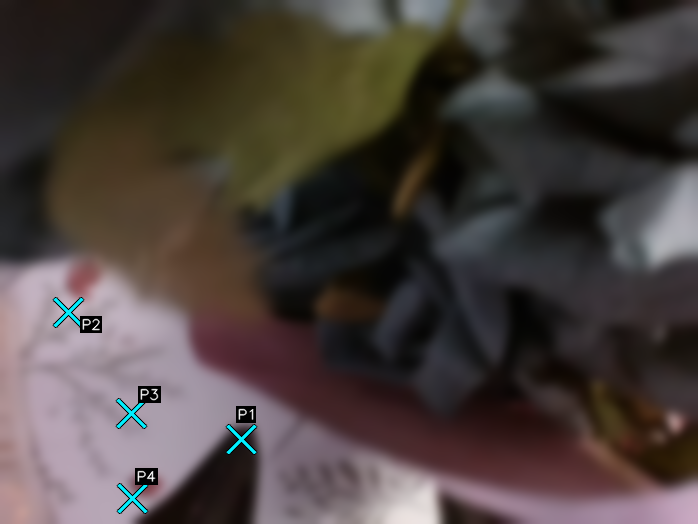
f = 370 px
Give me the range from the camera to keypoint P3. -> ~100 mm
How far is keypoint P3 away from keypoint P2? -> ~42 mm
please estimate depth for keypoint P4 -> ~91 mm
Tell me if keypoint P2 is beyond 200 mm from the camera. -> no
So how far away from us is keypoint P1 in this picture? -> ~85 mm
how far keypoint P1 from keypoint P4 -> ~55 mm
